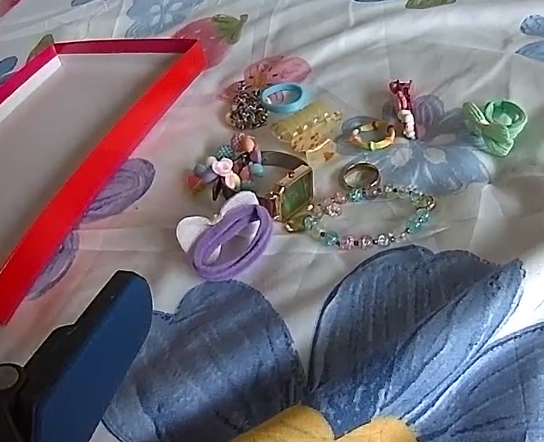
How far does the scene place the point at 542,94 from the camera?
11.42 inches

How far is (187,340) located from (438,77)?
0.855ft

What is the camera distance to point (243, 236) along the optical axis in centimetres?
25.8

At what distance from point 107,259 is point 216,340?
10.4cm

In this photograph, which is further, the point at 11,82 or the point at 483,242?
the point at 11,82

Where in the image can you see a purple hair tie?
[230,238]

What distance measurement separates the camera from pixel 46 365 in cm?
8.0

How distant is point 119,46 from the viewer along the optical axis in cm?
44.1

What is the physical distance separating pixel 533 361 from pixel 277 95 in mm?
284

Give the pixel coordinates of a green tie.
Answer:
(493, 126)

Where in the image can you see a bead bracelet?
[377, 219]

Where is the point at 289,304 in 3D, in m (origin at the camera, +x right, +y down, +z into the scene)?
(0.008, 0.039, 0.219)

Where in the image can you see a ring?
[362, 177]

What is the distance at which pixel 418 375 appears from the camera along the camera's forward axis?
166 mm

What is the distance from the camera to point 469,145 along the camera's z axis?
0.28 m

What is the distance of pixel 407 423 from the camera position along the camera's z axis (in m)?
0.17

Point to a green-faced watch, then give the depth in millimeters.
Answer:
(296, 191), 279 millimeters

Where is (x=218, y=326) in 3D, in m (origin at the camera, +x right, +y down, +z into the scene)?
(-0.026, 0.050, 0.220)

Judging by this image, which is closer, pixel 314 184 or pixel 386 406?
pixel 386 406

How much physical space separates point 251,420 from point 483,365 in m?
0.10

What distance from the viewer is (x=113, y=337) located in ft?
0.32

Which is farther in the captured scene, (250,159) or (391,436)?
(250,159)
